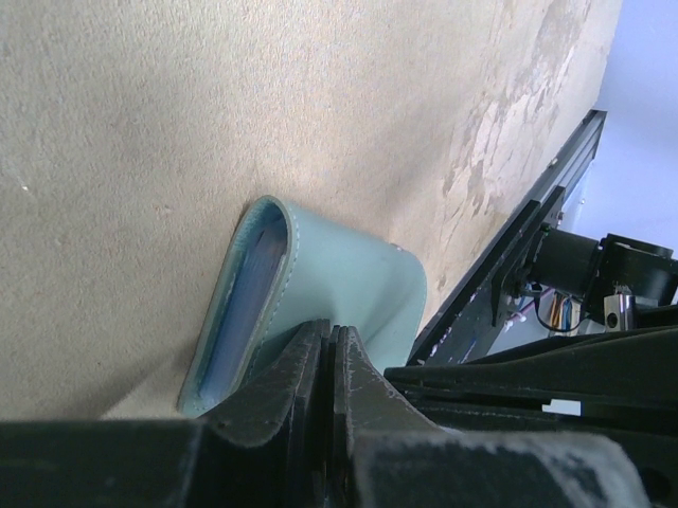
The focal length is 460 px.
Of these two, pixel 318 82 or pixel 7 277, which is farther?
pixel 318 82

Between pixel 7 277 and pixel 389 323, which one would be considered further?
pixel 389 323

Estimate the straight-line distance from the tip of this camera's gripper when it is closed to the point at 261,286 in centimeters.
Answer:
2.7

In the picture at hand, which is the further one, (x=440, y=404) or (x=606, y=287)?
(x=606, y=287)

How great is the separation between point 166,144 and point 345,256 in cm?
6.5

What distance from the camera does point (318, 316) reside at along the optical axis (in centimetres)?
14.8

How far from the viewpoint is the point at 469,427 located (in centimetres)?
13.5

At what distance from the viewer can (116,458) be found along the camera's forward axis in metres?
0.031

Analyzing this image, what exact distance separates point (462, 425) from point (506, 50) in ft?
0.777

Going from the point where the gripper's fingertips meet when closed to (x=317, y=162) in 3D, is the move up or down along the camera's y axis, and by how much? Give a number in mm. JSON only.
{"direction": "up", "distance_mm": 58}

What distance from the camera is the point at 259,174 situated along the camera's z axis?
0.144 meters

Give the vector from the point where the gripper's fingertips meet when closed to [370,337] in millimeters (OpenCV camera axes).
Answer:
(15, 8, 32)

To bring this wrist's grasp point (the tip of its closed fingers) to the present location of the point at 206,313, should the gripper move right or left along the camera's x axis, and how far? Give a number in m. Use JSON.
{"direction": "left", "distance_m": 0.039}

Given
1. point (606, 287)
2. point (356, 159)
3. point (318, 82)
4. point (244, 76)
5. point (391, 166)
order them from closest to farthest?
point (244, 76), point (318, 82), point (356, 159), point (391, 166), point (606, 287)

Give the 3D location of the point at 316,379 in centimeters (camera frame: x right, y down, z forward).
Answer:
(-0.5, 2.7, 9.7)

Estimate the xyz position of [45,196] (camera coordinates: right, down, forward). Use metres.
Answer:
(-0.061, -0.012, 0.097)

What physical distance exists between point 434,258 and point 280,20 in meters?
0.193

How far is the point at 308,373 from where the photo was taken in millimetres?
97

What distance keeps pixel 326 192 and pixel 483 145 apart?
16.6cm

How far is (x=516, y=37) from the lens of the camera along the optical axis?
0.284m

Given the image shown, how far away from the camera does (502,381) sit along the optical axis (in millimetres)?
137

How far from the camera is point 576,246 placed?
1.520 feet

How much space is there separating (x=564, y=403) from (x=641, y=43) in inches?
24.77

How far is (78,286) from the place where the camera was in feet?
0.357

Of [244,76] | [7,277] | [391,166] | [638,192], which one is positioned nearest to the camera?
[7,277]

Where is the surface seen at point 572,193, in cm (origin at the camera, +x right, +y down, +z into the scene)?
(32.8, -8.6, 63.0)

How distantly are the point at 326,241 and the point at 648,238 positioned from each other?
744 millimetres
